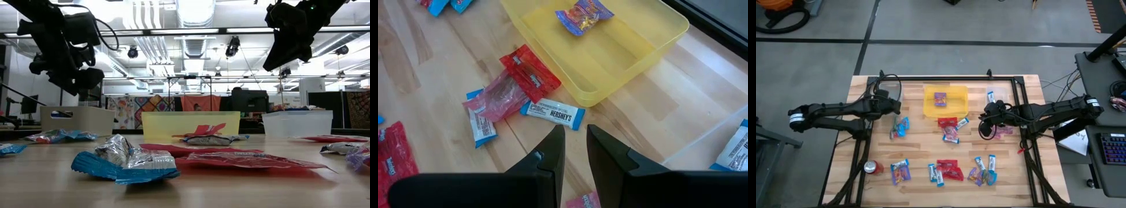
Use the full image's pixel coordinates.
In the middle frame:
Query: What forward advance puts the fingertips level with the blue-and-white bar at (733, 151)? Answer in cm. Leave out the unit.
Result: 9.6
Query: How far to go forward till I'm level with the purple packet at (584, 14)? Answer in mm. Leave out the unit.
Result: 280
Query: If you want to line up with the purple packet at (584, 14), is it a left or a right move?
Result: right
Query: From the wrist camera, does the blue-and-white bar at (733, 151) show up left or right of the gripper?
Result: right
